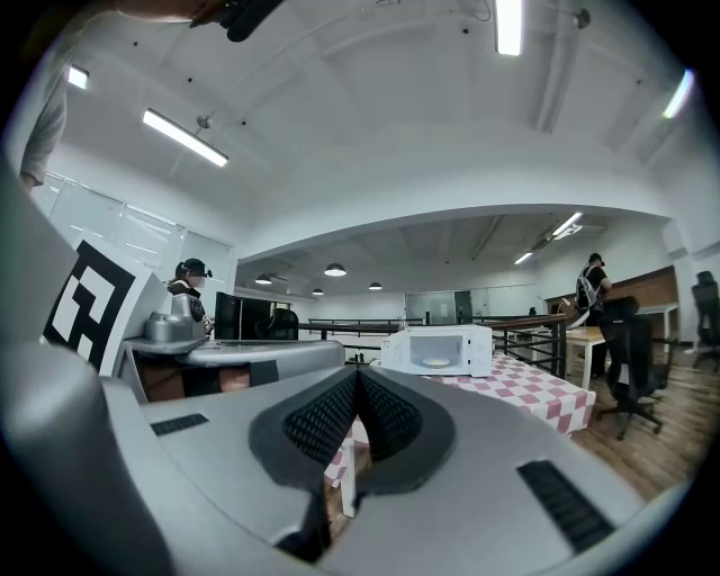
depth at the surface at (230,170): 2.39 m
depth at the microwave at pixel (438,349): 0.97 m
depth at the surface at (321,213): 2.26 m
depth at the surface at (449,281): 5.41 m
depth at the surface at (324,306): 6.99 m
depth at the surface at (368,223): 1.92 m
